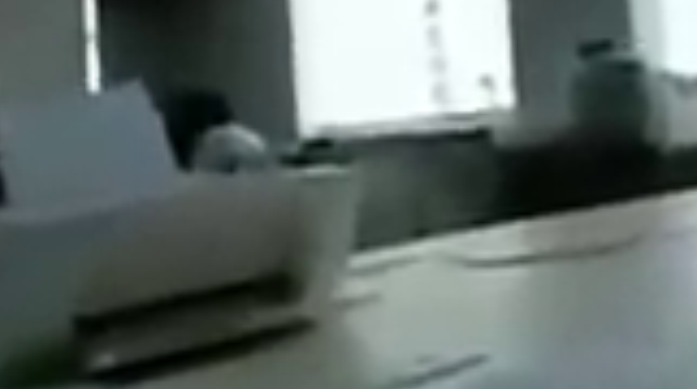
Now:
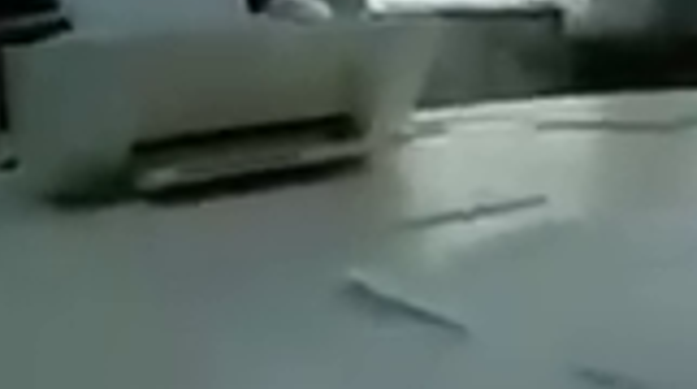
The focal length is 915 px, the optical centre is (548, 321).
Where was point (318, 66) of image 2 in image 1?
[252, 228]
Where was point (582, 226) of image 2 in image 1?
[524, 380]
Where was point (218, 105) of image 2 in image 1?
[156, 276]
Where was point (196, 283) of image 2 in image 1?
out of view
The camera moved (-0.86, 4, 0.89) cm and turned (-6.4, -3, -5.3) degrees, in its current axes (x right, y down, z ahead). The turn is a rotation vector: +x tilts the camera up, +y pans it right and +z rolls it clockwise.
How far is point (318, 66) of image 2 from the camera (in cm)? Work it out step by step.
Match in image 1: (252, 228)
Lens distortion: too large to triangulate
Estimated depth ≈ 88.8 cm
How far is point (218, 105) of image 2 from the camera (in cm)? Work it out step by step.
Match in image 1: (156, 276)
Lens distortion: too large to triangulate
Estimated depth ≈ 84.1 cm
